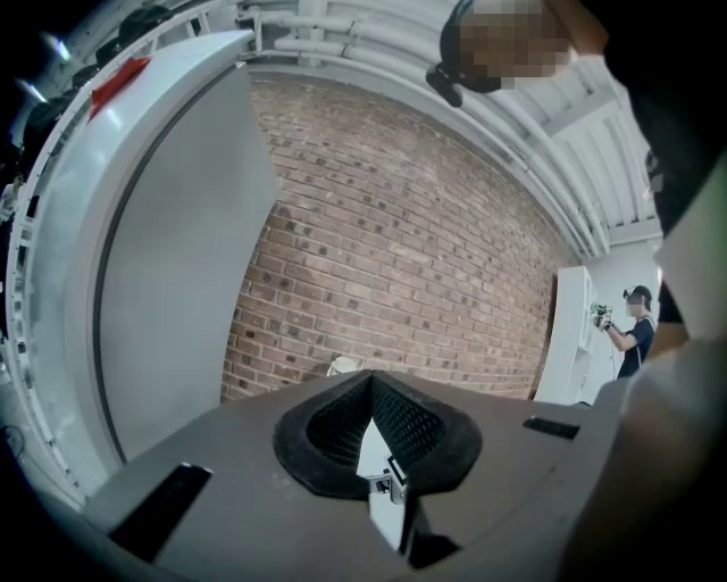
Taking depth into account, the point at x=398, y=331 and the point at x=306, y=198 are 69 cm apart.
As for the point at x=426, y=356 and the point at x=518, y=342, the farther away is the point at x=518, y=342.
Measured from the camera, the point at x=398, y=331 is 72 cm away.
